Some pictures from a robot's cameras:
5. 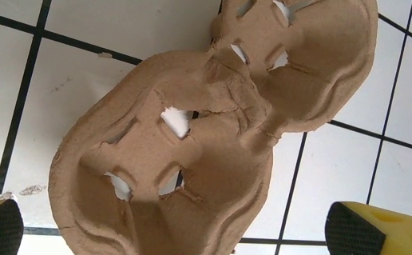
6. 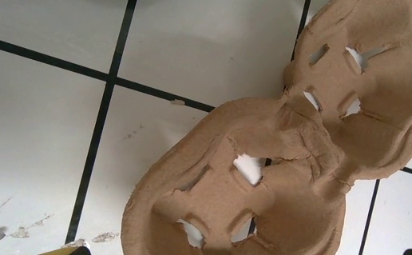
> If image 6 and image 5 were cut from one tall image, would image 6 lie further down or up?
up
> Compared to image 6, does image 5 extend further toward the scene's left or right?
right
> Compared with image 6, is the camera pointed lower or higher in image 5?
lower
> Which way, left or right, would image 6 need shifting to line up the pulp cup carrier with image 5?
left
